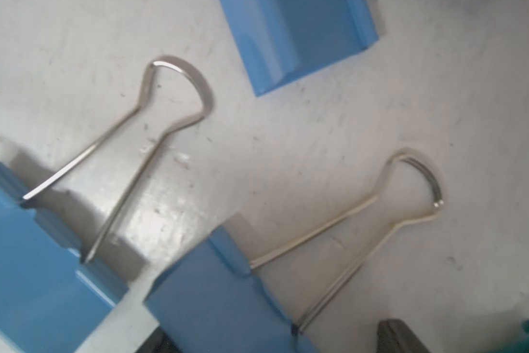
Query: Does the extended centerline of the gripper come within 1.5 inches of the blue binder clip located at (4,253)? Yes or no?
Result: No.
